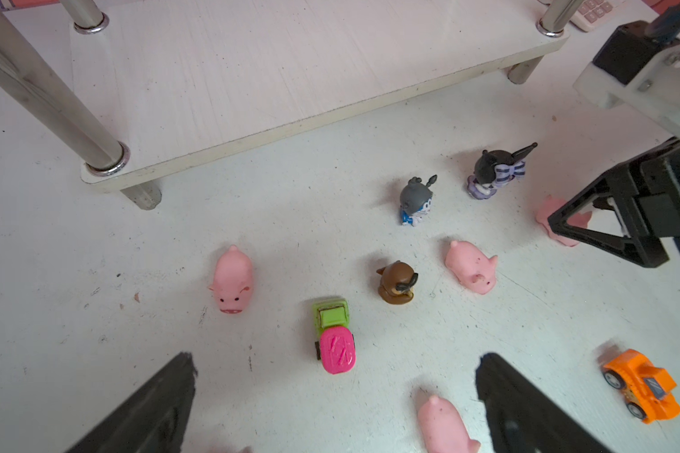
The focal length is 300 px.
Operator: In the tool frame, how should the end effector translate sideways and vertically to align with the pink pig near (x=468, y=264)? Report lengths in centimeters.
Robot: Go 11.5cm right and 7.4cm down.
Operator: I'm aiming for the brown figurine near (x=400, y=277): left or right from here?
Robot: That's right.
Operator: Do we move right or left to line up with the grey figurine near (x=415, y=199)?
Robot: Right!
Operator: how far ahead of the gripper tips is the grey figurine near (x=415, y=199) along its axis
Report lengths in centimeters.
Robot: Roughly 17.5cm.
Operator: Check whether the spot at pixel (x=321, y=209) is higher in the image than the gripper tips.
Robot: Yes.
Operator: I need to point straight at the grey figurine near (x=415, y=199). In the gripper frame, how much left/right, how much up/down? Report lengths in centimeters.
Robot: Go 7.1cm right and 2.9cm down.
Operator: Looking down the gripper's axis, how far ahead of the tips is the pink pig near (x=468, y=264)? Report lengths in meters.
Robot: Approximately 0.146m.
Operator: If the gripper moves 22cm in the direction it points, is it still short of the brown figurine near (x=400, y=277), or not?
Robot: No
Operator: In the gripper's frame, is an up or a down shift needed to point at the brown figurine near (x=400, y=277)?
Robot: It's down in the gripper's frame.
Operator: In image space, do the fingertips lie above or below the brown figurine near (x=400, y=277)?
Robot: In the camera image, the fingertips are below the brown figurine near (x=400, y=277).
